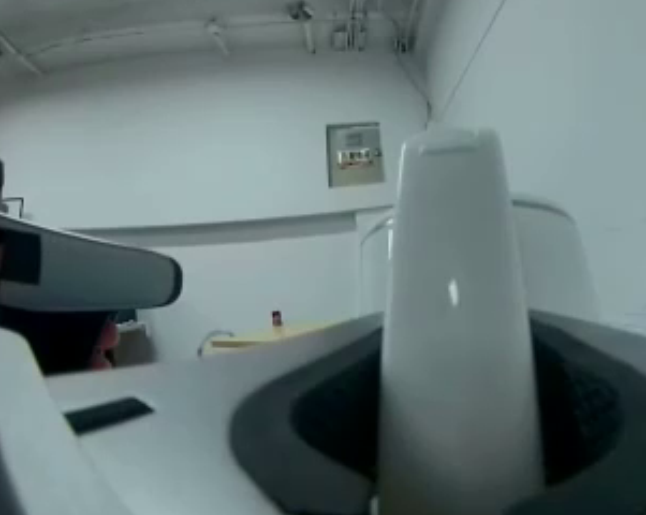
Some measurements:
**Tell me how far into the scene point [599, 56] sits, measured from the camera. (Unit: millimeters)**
About 562 mm.

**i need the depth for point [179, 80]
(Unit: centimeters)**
Maybe 250.5 cm.

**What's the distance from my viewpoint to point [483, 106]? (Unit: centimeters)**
Depth: 133.5 cm.

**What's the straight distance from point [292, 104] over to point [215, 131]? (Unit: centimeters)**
About 61.8 cm, straight-line.

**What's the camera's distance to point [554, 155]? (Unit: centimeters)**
It's roughly 89.8 cm from the lens.

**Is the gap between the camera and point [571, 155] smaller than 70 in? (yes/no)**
yes

